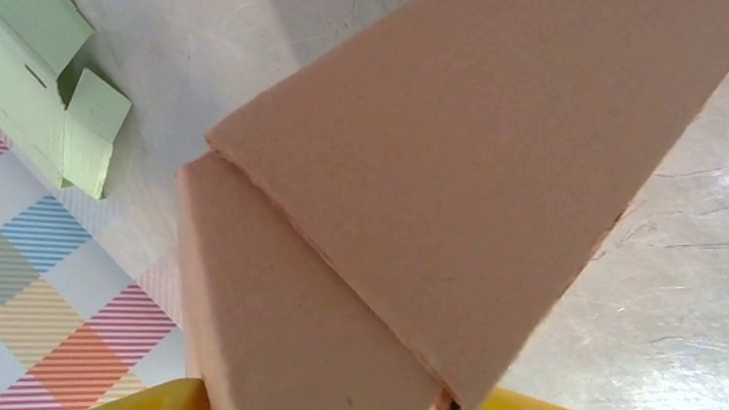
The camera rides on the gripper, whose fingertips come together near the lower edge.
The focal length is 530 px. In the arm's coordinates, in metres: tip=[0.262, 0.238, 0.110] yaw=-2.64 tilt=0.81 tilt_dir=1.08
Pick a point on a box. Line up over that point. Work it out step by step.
Box: pixel (467, 146)
Where the gripper would land: (563, 118)
Gap right in the image ≈ 0.001 m
Gap up in the image ≈ 0.037 m (measured parallel to the ground, though from here the point appears below the landing spot)
Image right, in the arm's axes = (cos(yaw), sin(yaw)) = (cos(-2.64), sin(-2.64)) = (-0.877, -0.481)
Image up, in the arm's axes = (-sin(yaw), cos(yaw)) = (0.481, -0.877)
Move = gap right × image right + gap up × image up = 0.001 × (-0.877, -0.481) + 0.037 × (0.481, -0.877) = (0.017, -0.033) m
Goal = tip + move = (0.262, 0.238) + (0.017, -0.033) = (0.279, 0.205) m
Distance to move = √(0.017² + (-0.033)²) = 0.037 m
Lined up to begin with (within 0.02 m)? 0.037 ≥ 0.02, so no
